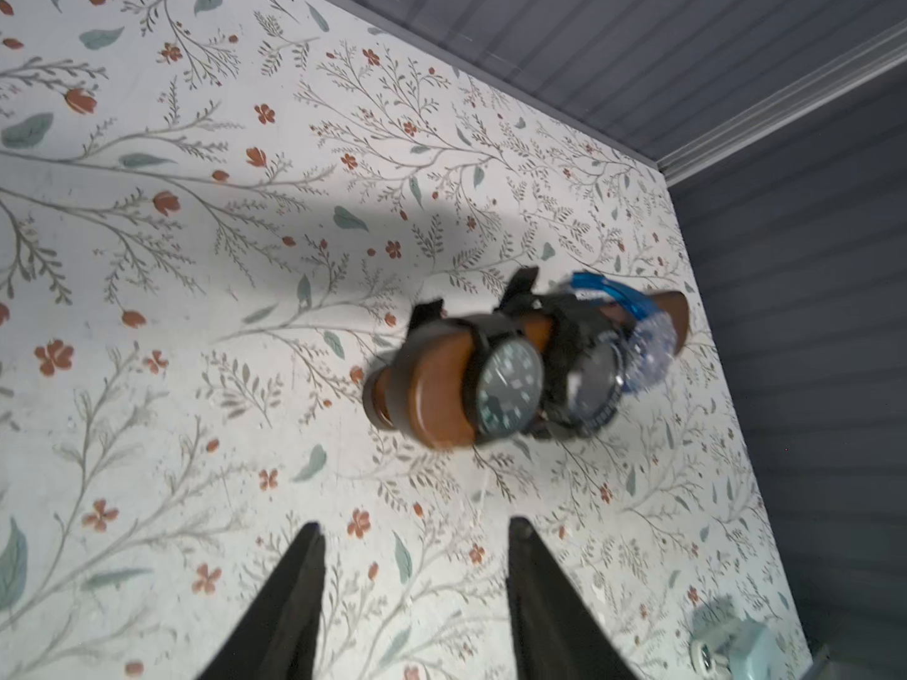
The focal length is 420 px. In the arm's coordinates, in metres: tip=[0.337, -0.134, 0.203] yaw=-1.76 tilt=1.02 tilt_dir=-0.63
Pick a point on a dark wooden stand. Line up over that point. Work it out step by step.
Dark wooden stand: pixel (432, 397)
Where the gripper would land: (220, 516)
Offset right in the image ≈ 0.034 m
Offset up in the image ≈ 0.040 m
Image right, in the arm's axes = (cos(yaw), sin(yaw)) = (cos(-1.76), sin(-1.76)) = (-0.188, -0.982)
Image up, in the arm's axes = (-sin(yaw), cos(yaw)) = (0.982, -0.188)
Move = offset right × image right + offset up × image up = 0.034 × (-0.188, -0.982) + 0.040 × (0.982, -0.188) = (0.033, -0.041) m
Target = tip + move = (0.337, -0.134) + (0.033, -0.041) = (0.370, -0.175) m
Length of the move = √(0.033² + (-0.041)²) = 0.053 m
Lined up to begin with (within 0.02 m)? 0.053 ≥ 0.02, so no
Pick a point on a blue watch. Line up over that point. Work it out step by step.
Blue watch: pixel (650, 344)
Where the gripper would land: (220, 516)
Offset right in the image ≈ 0.167 m
Offset up in the image ≈ 0.078 m
Image right, in the arm's axes = (cos(yaw), sin(yaw)) = (cos(-1.76), sin(-1.76)) = (-0.188, -0.982)
Image up, in the arm's axes = (-sin(yaw), cos(yaw)) = (0.982, -0.188)
Move = offset right × image right + offset up × image up = 0.167 × (-0.188, -0.982) + 0.078 × (0.982, -0.188) = (0.045, -0.179) m
Target = tip + move = (0.337, -0.134) + (0.045, -0.179) = (0.382, -0.313) m
Length of the move = √(0.045² + (-0.179)²) = 0.185 m
Lined up to begin with (within 0.02 m)? 0.185 ≥ 0.02, so no
